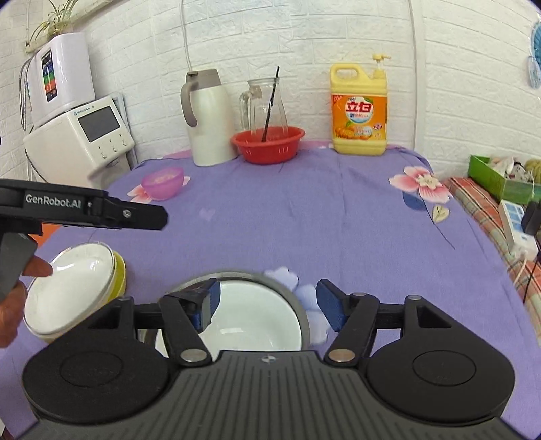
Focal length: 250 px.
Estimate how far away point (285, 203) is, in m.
0.430
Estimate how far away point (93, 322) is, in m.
0.064
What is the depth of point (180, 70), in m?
0.651
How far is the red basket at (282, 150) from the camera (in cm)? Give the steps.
Real size ≈ 14.8 cm
Edges: (236, 145), (298, 145)
Size in the image = 298 - 236 = 62 px
Distance from the camera = focal length · real size / size in the image = 250 · 14.8 / 62 = 59.7 cm
